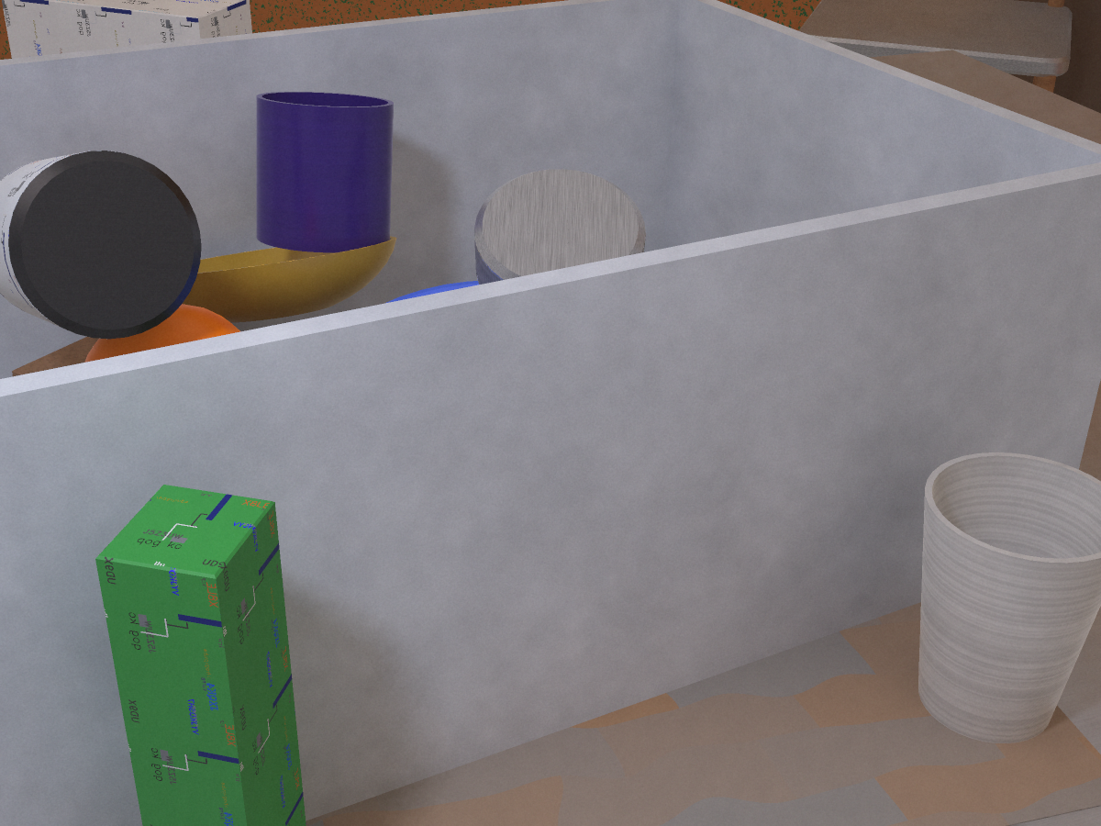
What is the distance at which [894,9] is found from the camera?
245.9cm

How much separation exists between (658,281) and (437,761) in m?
0.23

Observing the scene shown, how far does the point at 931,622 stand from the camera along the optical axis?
0.61 m

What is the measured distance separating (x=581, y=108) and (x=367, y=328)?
49.7 centimetres

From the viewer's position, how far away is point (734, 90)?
898 millimetres

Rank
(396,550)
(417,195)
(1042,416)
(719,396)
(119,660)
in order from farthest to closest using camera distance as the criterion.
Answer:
(417,195) > (1042,416) > (719,396) > (396,550) > (119,660)

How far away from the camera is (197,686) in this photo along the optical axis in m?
0.43

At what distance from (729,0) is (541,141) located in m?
2.09

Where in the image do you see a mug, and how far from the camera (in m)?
[323, 171], 0.733 m

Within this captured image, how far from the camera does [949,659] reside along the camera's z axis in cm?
60.4

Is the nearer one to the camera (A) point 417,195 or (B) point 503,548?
(B) point 503,548

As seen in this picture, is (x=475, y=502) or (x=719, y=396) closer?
(x=475, y=502)

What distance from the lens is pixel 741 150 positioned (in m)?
0.91

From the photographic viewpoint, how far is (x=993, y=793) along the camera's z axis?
1.933ft

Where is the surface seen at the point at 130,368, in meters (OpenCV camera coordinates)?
(-0.136, -0.014, 0.444)

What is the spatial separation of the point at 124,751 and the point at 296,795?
0.07 metres

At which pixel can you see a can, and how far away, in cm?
[96,243], 53.8 cm

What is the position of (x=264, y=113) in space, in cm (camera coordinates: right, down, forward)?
(-15.3, -16.0, 73.6)

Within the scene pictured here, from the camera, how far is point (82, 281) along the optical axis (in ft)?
1.76
